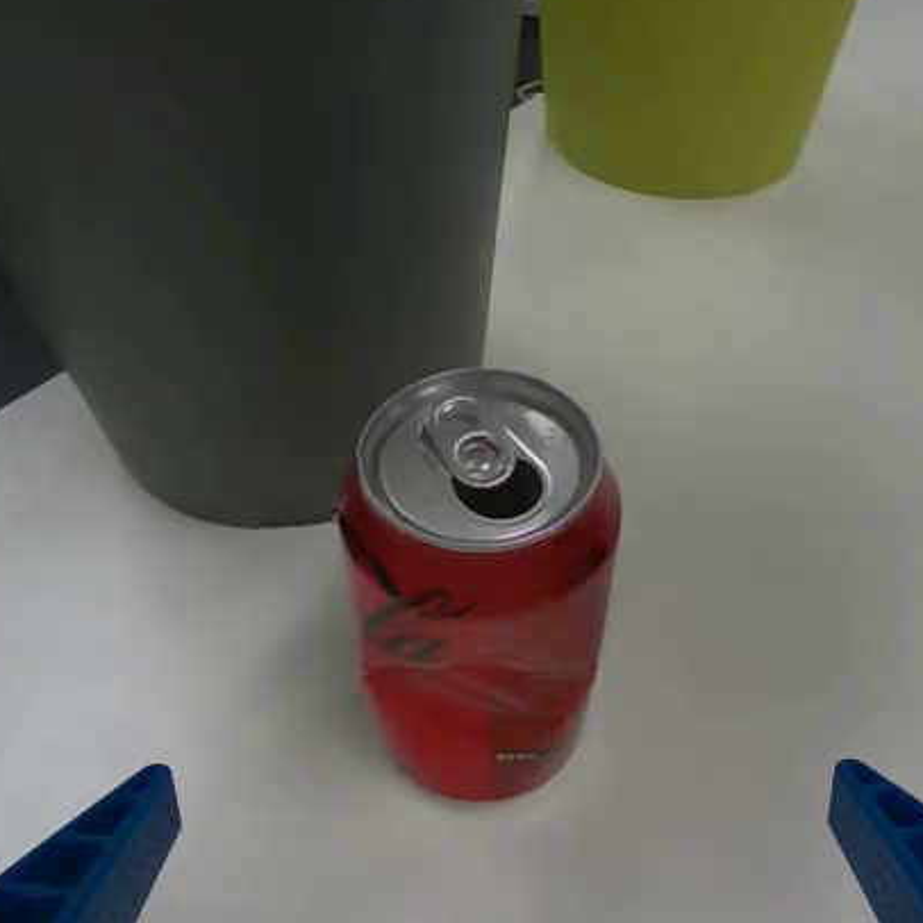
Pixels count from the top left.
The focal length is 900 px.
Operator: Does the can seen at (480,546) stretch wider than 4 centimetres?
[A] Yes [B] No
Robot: [A]
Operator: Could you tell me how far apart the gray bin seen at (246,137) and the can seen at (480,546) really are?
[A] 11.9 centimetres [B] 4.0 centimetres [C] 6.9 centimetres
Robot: [A]
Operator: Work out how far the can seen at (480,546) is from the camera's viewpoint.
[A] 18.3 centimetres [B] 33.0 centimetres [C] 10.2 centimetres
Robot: [A]
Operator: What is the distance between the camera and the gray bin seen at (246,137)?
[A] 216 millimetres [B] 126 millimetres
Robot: [A]
